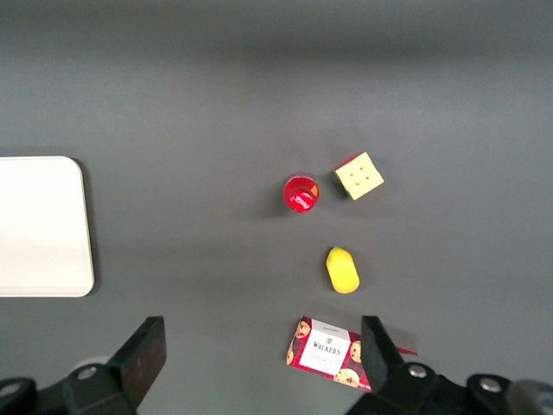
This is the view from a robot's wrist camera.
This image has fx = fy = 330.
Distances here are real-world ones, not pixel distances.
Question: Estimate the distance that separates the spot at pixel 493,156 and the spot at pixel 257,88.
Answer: 0.420m

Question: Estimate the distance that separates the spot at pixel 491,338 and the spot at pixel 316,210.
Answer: 0.410m

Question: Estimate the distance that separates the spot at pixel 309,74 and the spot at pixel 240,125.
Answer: 0.145m

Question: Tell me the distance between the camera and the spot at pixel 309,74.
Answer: 0.558m

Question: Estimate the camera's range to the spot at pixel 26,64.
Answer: 0.577m

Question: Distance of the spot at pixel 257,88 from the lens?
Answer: 0.566m

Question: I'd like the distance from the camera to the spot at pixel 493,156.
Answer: 0.566m

